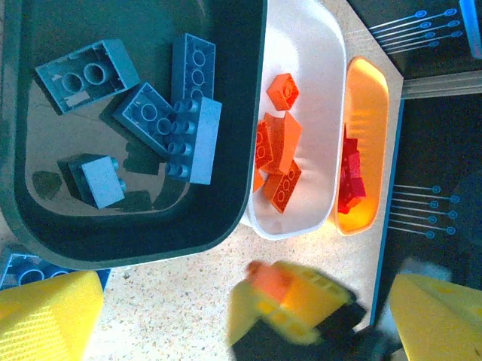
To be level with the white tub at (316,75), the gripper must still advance 32.8 centimetres.
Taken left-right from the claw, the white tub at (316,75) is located 8.9 centimetres to the right.
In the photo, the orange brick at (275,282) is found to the right of the gripper.
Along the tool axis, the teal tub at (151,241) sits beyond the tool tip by 9.9 centimetres.
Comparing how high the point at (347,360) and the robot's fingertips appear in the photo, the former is lower.
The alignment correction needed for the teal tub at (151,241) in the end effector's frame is 6.8 centimetres to the left and 6.2 centimetres down.
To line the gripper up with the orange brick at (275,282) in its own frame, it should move 2.4 centimetres to the right and 10.4 centimetres down.
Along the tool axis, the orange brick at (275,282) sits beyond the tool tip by 10.2 centimetres.
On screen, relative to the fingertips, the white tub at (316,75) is higher.
